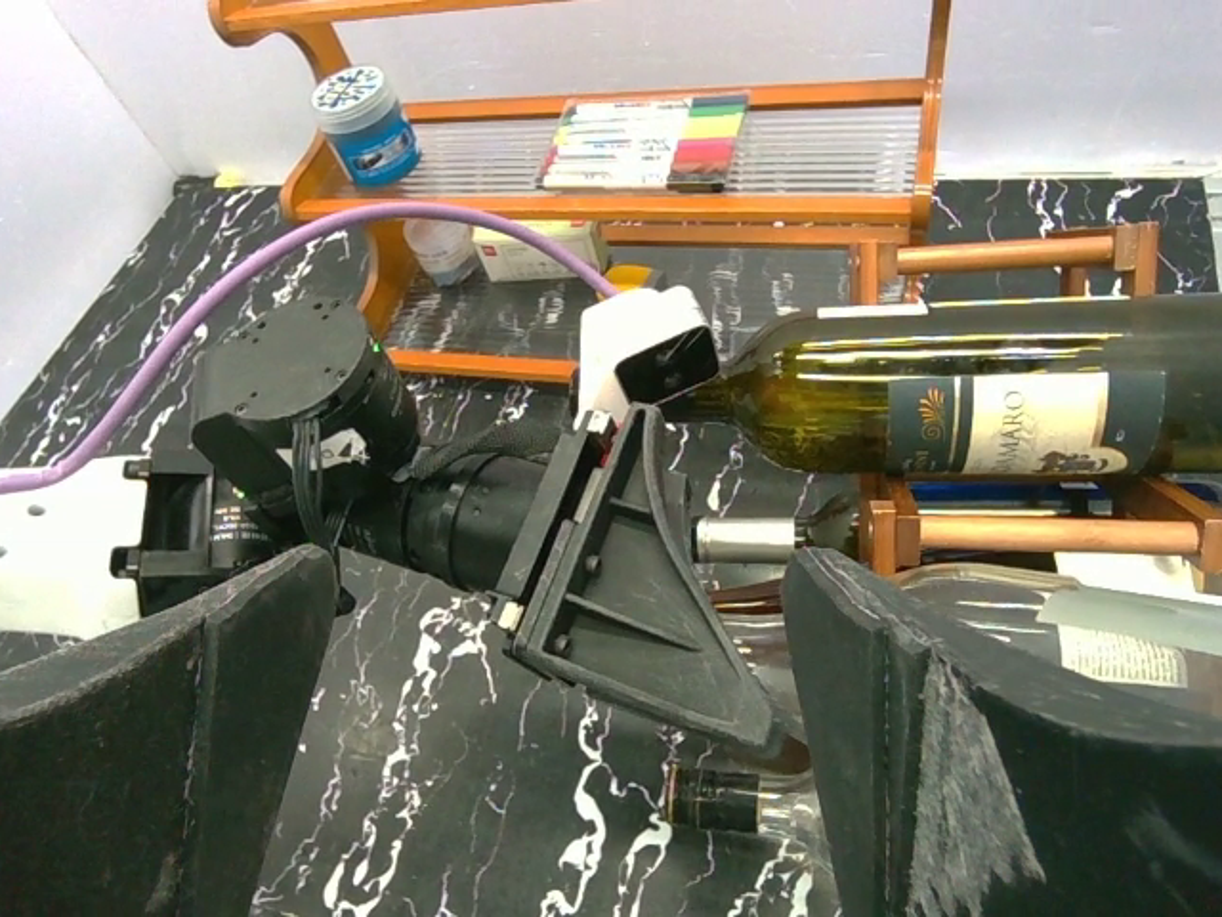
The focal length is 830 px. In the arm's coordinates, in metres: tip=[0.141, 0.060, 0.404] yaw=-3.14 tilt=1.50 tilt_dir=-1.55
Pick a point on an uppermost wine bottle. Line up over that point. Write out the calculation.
Uppermost wine bottle: at (1150, 383)
Going straight down, the gripper lands at: (752, 895)
Error right in the image ≈ 0.188 m
Error up in the image ≈ 0.134 m
Image right, in the arm's axes = (cos(yaw), sin(yaw)) = (cos(-3.14), sin(-3.14)) = (-1.000, -0.002)
Image up, in the arm's axes = (-sin(yaw), cos(yaw)) = (0.002, -1.000)
Move = error right × image right + error up × image up = 0.188 × (-1.000, -0.002) + 0.134 × (0.002, -1.000) = (-0.188, -0.134) m
Target = tip + move = (0.141, 0.060) + (-0.188, -0.134) = (-0.047, -0.074) m
Distance to move = √((-0.188)² + (-0.134)²) = 0.231 m
Lined up already (within 0.02 m)? 0.231 ≥ 0.02, so no
